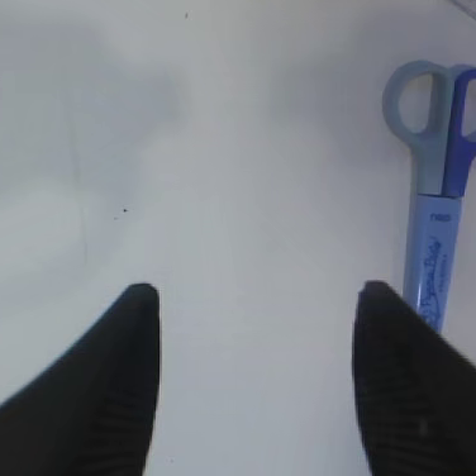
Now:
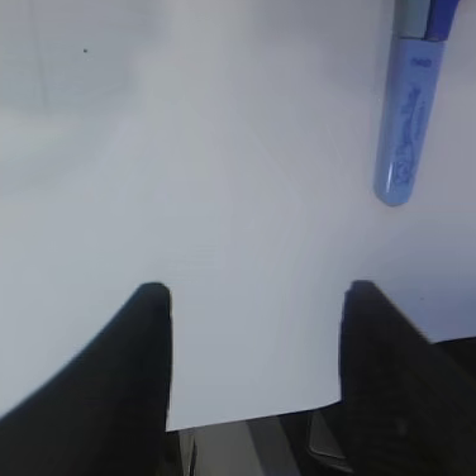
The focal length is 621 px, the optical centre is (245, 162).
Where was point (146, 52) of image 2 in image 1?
[181, 210]
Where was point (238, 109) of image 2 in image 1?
[266, 262]
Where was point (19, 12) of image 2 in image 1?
[68, 176]
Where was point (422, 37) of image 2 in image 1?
[439, 194]
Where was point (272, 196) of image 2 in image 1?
[300, 348]
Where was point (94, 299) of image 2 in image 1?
hidden
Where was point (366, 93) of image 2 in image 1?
[388, 245]
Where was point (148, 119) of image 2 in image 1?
[181, 272]
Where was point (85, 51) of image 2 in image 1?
[125, 210]
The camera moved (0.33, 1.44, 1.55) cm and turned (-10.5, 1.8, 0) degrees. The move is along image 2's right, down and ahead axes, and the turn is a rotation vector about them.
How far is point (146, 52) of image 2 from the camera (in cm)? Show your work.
Match in image 1: (181, 210)
Lens distortion: small
Corrected for the turn = (181, 210) rotated by (10.5, -1.8, 0) degrees = (161, 96)
Shift in y = 96 − 52 = 44 px
Pixels from centre = 96 − 162 = -66 px
Depth = (focal length × move down − pixels from centre × move ahead) ÷ shift = (621 × 1.44 − (-66) × 1.55) ÷ 44 = (894.24 − (-102.3)) ÷ 44 = 996.54 ÷ 44 = 22.6 cm
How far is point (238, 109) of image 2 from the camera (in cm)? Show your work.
Match in image 1: (266, 262)
Lens distortion: small
Corrected for the turn = (266, 262) rotated by (10.5, -1.8, 0) degrees = (246, 147)
Shift in y = 147 − 109 = 38 px
Pixels from centre = 147 − 162 = -15 px
Depth = (focal length × move down − pixels from centre × move ahead) ÷ shift = (621 × 1.44 − (-15) × 1.55) ÷ 38 = (894.24 − (-23.25)) ÷ 38 = 917.49 ÷ 38 = 24.1 cm
